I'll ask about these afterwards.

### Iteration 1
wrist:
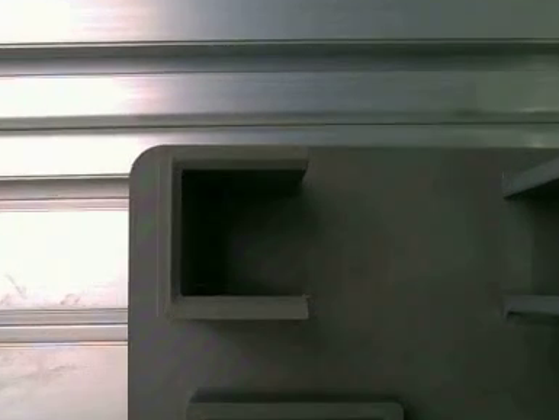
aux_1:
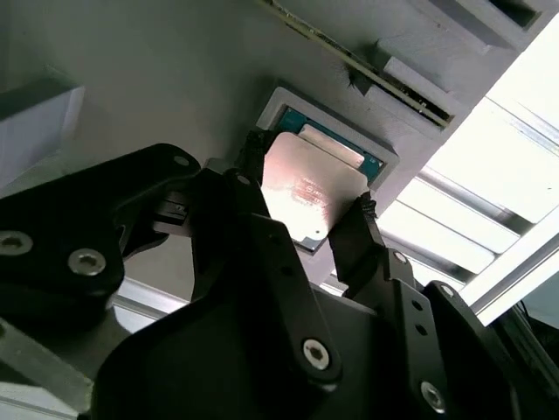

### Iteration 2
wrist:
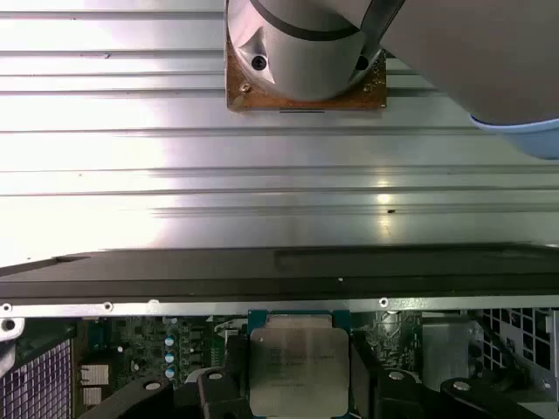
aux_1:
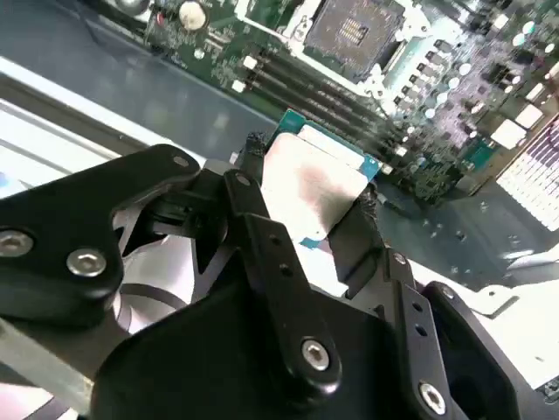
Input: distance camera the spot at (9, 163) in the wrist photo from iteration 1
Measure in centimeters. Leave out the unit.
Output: 17.1
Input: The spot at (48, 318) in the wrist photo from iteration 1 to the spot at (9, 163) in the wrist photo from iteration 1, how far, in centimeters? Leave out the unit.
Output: 4.8
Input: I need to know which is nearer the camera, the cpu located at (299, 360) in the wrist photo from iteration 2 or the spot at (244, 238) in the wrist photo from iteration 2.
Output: cpu located at (299, 360) in the wrist photo from iteration 2
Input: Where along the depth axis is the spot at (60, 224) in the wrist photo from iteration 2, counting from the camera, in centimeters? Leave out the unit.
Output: 35.4
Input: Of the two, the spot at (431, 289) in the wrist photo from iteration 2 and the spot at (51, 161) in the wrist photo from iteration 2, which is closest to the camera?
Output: spot at (431, 289) in the wrist photo from iteration 2
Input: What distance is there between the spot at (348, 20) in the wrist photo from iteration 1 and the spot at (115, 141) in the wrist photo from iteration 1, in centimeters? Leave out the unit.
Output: 7.9
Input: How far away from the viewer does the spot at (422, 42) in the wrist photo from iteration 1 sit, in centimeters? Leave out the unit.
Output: 18.1
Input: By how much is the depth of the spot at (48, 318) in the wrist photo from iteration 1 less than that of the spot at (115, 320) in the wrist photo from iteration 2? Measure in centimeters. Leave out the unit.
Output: 15.1
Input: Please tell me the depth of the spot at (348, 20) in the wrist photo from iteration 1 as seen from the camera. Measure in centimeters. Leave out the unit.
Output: 18.0
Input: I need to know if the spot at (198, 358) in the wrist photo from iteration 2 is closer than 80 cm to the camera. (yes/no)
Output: yes
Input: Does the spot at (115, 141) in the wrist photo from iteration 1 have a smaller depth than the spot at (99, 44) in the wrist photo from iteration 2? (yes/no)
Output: yes
